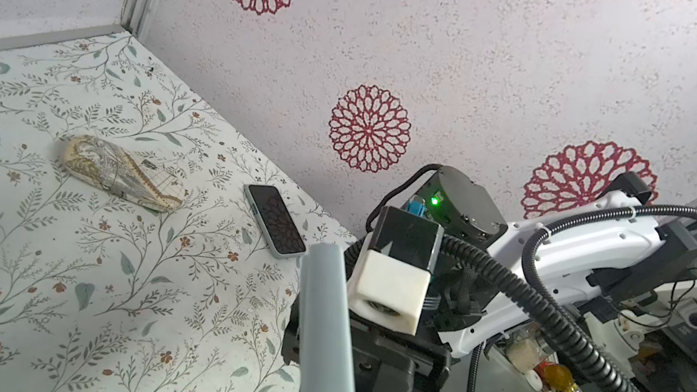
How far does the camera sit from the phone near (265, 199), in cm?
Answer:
67.9
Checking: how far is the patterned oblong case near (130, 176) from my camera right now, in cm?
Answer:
51.4
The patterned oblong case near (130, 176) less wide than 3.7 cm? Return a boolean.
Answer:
False
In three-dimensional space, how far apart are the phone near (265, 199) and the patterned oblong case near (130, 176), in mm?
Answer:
228
